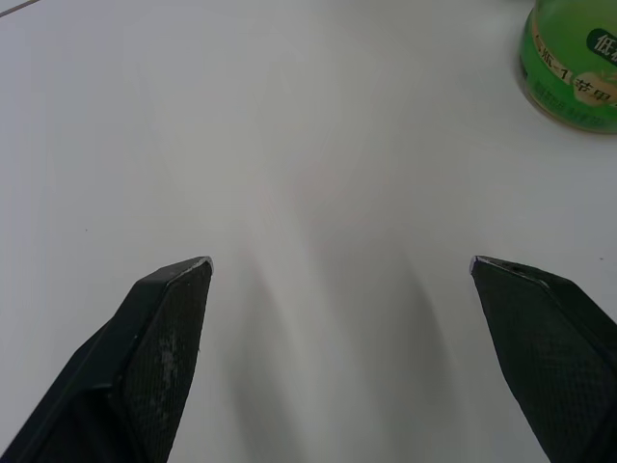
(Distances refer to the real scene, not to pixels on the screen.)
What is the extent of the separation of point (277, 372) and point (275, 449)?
0.88 inches

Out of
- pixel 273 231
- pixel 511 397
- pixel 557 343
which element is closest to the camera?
pixel 557 343

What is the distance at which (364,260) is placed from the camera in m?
0.133

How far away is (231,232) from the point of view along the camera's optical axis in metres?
0.143

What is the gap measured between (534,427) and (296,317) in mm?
75

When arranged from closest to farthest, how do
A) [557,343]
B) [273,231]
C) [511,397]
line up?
[557,343], [511,397], [273,231]

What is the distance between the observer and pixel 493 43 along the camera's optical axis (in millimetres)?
155

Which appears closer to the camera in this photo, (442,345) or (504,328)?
(504,328)

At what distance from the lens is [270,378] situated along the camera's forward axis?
12.3cm

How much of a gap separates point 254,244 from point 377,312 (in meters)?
0.050

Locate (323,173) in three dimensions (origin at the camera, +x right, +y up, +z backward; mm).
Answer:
(5, 23, -146)

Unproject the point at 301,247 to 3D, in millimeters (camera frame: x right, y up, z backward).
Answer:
(-3, -5, -138)

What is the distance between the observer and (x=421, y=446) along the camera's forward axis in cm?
10.9

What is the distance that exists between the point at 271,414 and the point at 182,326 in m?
0.059

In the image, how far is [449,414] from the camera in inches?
4.30

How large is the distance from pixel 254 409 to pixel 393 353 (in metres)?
0.048

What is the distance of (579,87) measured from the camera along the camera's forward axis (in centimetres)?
12.8

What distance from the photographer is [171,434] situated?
70 millimetres

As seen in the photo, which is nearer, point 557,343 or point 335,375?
point 557,343

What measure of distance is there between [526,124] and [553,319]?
10.1 centimetres

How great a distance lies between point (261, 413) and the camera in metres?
0.120

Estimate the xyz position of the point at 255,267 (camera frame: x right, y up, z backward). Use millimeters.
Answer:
(-20, -13, -137)

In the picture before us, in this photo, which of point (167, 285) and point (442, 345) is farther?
point (442, 345)
